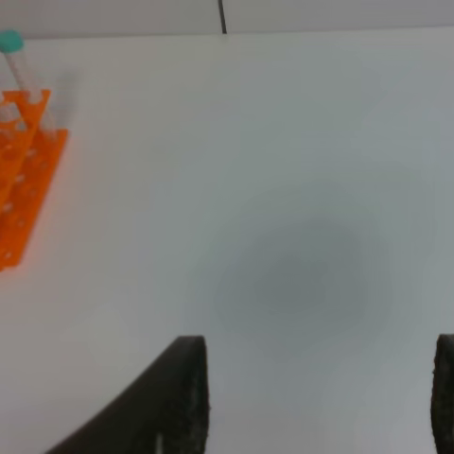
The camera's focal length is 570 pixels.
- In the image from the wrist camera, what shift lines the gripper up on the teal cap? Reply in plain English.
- In its own frame, the gripper should go toward the teal cap by 8.7 inches left and 1.4 inches up.
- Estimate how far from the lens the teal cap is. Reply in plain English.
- The teal cap lies at roughly 17.9 inches from the camera.
